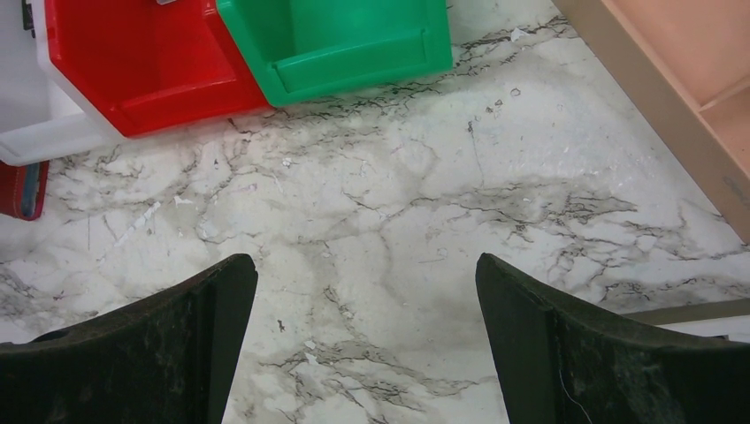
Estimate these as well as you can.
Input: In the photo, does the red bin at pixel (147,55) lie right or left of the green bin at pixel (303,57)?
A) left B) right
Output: A
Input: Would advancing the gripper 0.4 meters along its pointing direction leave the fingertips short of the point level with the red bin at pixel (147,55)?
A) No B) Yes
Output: A
